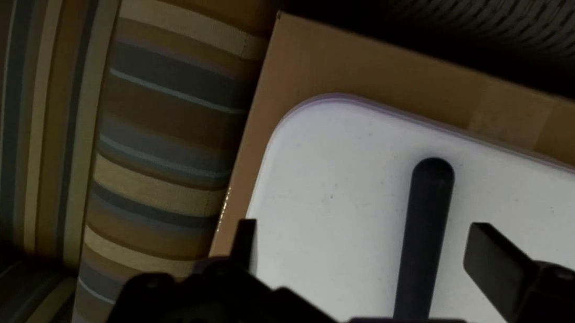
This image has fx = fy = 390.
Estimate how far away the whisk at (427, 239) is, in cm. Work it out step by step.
Physical span: about 2.4 cm
Endpoints: (403, 236), (442, 242)
Apparent span = sqrt((442 - 403)^2 + (242 - 236)^2) = 39 px
Depth = focal length * physical span / apparent span = 390 * 2.4 / 39 = 24.0 cm
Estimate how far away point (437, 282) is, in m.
0.267
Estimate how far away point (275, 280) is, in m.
0.285
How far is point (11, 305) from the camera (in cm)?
52.1
